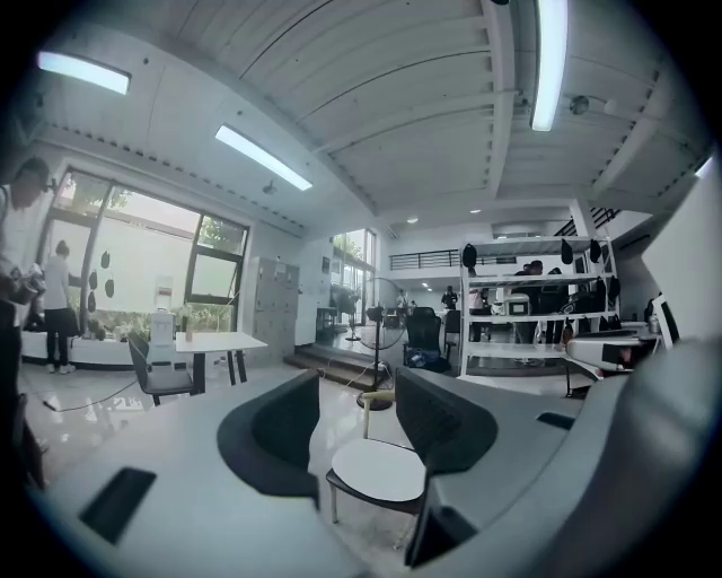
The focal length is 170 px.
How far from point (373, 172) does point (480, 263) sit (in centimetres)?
697.2

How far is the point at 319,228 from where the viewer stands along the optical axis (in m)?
3.766

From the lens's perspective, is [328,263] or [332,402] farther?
[328,263]

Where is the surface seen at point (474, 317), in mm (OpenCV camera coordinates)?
(1269, 380, 1674)

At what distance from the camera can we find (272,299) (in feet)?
9.327

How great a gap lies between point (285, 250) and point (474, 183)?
3811 mm

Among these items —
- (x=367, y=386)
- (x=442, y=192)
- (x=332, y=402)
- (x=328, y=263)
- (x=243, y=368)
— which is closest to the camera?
(x=243, y=368)

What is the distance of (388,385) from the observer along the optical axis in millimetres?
2263

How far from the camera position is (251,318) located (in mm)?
2525

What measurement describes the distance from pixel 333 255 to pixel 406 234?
15.979 ft

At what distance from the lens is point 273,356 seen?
2800mm

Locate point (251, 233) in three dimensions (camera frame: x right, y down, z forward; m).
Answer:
(-2.136, -0.993, 2.954)

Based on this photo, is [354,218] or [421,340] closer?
[421,340]

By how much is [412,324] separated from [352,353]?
4.320 feet

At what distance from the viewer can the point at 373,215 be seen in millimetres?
2961

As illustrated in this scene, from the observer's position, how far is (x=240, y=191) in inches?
93.72

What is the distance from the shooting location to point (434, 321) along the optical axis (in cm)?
239.4

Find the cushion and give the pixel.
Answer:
[378,471]
